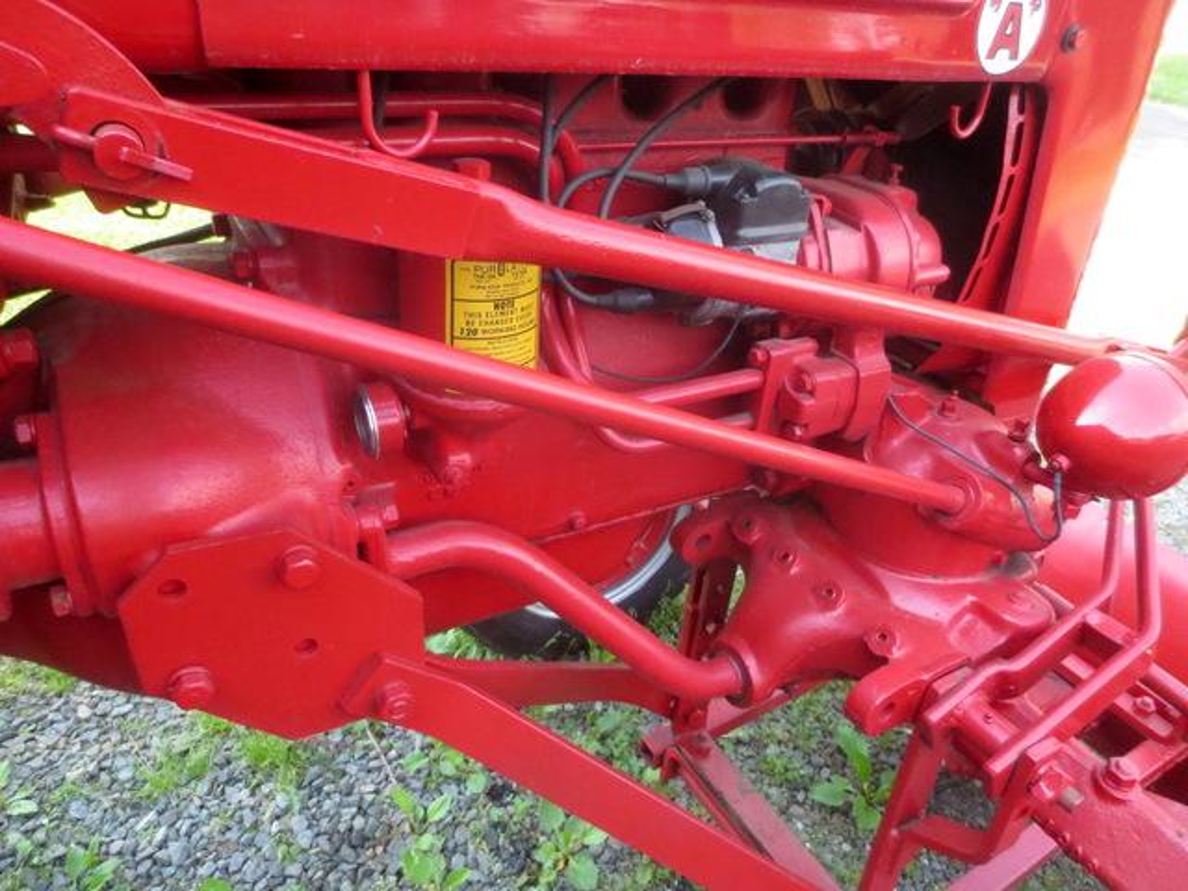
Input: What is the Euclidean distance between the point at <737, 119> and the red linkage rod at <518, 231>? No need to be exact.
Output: 0.4 metres
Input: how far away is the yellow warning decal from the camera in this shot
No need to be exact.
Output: 1.1 metres
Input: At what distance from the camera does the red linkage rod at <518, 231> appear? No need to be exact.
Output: 1.0 metres
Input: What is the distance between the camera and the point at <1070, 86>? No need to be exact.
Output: 1.3 metres
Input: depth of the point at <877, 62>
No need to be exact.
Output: 1.2 metres
